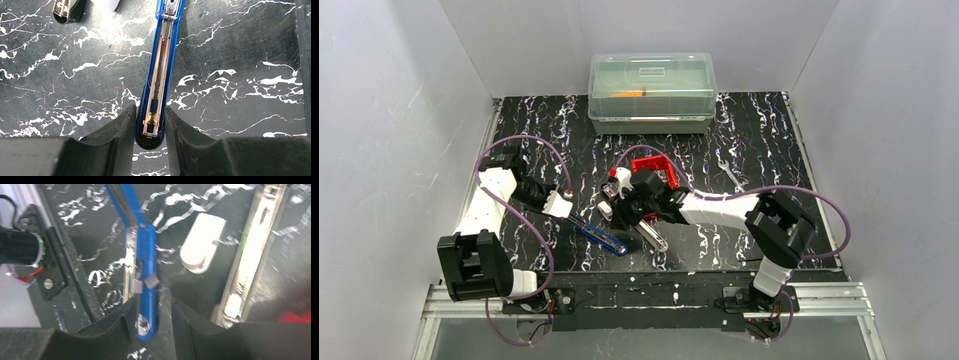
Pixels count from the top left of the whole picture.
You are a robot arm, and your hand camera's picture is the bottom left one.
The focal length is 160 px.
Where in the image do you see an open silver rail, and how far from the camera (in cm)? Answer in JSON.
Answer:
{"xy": [249, 254], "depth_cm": 15.6}

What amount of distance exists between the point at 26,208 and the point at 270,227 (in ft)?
1.434

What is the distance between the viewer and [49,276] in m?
0.305

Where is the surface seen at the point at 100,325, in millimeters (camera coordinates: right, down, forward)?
(-27, 25, 76)

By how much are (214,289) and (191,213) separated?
9.9 cm

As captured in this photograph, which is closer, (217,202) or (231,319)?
(231,319)

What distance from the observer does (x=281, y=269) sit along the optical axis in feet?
0.531

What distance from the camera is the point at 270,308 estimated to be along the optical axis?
16.5 centimetres

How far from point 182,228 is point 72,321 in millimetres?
251

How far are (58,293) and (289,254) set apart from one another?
35.5 centimetres

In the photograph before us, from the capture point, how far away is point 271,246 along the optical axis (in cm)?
16.5

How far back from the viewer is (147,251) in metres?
0.204

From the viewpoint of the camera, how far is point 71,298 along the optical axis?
288 mm

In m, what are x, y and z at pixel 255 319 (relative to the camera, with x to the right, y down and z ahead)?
(0.108, 0.050, 0.171)

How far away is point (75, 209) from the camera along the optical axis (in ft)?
0.929

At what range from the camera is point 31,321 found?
33.0cm

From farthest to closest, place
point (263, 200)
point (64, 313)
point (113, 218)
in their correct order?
point (64, 313)
point (113, 218)
point (263, 200)

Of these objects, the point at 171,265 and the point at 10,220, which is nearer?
the point at 171,265
